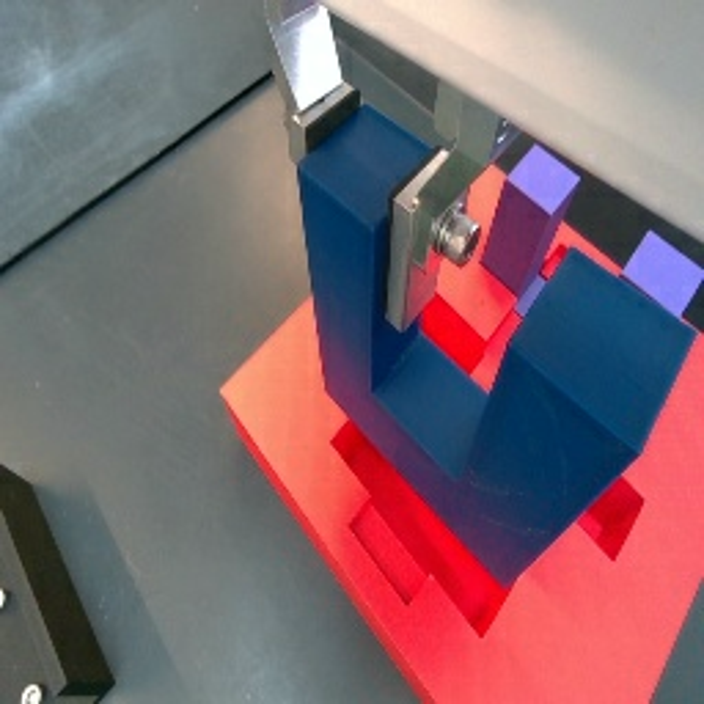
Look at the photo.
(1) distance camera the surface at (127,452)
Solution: 11.5 inches
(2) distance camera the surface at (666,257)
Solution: 8.4 inches
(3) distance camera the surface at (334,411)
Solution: 9.6 inches
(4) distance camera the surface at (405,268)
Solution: 5.0 inches
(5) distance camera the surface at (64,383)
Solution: 12.3 inches
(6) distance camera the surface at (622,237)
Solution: 13.5 inches
